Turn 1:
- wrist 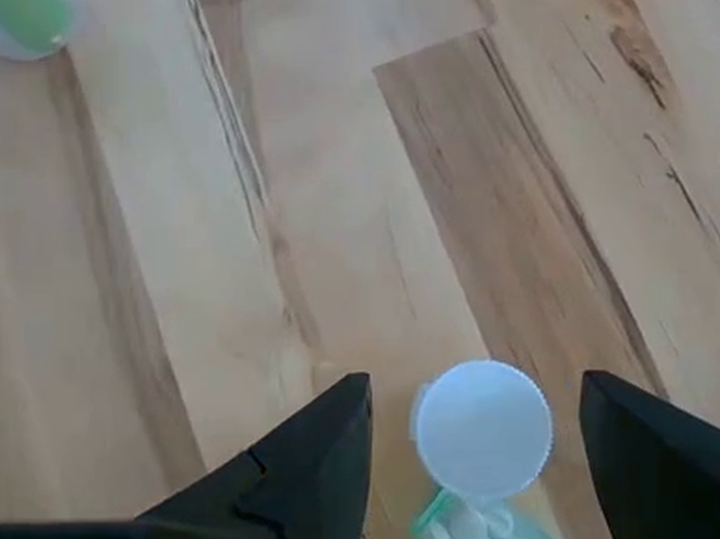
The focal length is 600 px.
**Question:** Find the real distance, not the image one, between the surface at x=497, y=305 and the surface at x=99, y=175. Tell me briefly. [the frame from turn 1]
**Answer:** Around 128 millimeters.

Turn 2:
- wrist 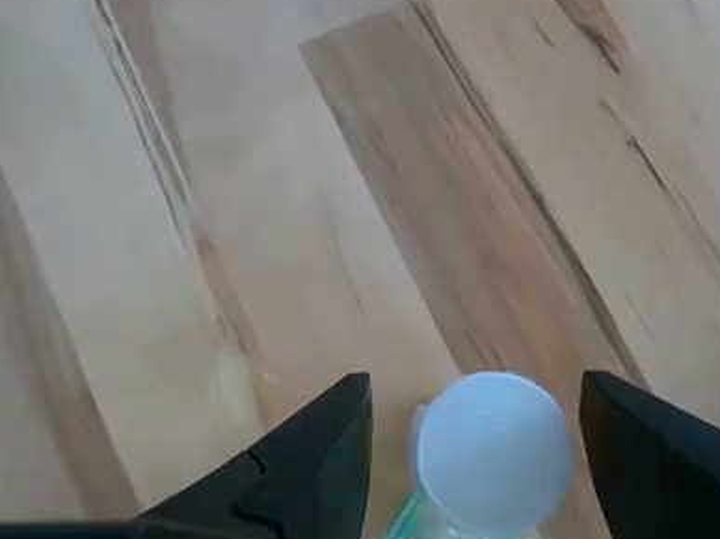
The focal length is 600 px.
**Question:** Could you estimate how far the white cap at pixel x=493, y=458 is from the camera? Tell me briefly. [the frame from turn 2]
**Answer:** I'd estimate 100 millimeters.

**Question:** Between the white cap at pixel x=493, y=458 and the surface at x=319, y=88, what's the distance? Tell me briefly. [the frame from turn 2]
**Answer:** Approximately 116 millimeters.

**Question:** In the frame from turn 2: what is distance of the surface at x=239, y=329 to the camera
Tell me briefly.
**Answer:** About 164 millimeters.

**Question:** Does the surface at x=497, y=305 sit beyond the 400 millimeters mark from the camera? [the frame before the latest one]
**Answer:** No

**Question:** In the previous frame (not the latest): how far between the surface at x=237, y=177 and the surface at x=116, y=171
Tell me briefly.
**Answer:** Roughly 38 millimeters in a straight line.

